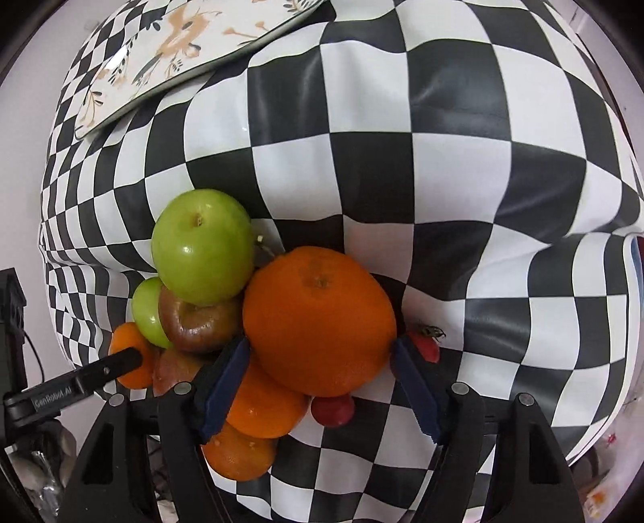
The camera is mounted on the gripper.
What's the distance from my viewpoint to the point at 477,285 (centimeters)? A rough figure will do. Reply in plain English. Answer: The distance from the camera to the point at 477,285 comes out to 10 cm.
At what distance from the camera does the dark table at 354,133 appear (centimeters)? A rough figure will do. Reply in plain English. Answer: The camera can't see the dark table from here.
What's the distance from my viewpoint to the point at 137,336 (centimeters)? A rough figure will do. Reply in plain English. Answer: The range from the camera to the point at 137,336 is 16 cm.
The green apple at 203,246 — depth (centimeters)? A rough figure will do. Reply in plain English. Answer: The distance between the lens and the green apple at 203,246 is 10 cm.
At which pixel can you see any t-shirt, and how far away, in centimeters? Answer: I don't see the t-shirt anywhere in the frame.
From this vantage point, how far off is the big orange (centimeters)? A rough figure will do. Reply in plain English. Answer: The camera depth at the big orange is 10 cm.
